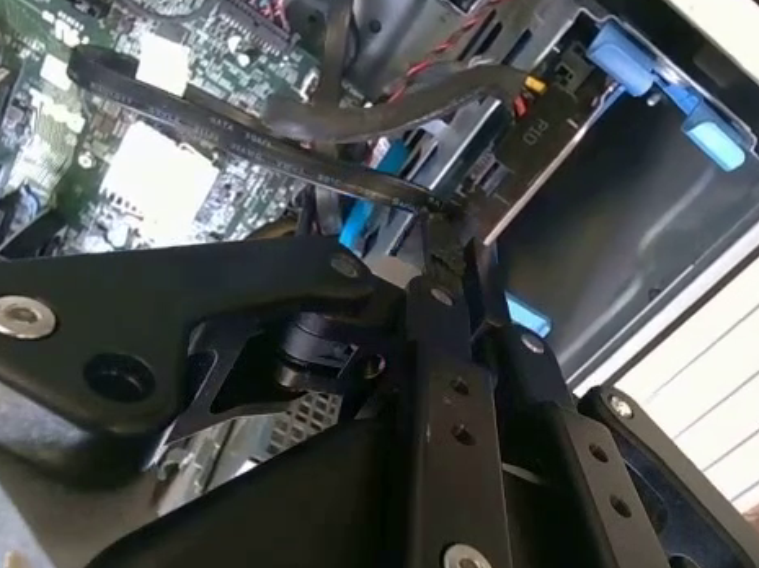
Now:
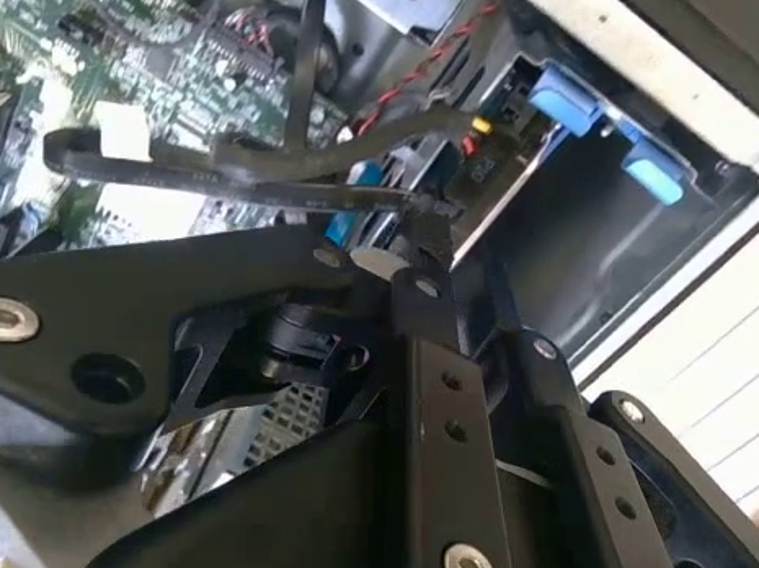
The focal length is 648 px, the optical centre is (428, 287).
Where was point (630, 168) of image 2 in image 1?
[692, 132]
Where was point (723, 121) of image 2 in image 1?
out of view
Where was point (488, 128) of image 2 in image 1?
[543, 87]
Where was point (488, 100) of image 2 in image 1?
[546, 57]
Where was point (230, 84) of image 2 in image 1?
[244, 60]
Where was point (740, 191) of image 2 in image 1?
out of view
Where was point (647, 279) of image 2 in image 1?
[698, 252]
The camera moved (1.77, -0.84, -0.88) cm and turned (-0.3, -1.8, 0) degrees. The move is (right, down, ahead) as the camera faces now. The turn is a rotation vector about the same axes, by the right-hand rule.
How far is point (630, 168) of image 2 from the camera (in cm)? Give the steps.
Same point in image 1: (692, 132)
Lens distortion: small
Without the rotation = (692, 132) rotated by (0.3, 1.8, 0) degrees = (716, 126)
Shift in x = 716 - 630 = 86 px
Pixels from centre = 716 - 428 = 288 px
Depth = (focal length · move right - pixels from centre · move ahead) / shift = (648 · 1.77 - 288 · (-0.88)) / 86 = (1146.96 - (-253.44)) / 86 = 1400.4 / 86 = 16.3 cm
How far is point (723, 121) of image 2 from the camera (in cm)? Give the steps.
Same point in image 1: out of view, so can't triangulate
Depth ≈ 14.6 cm
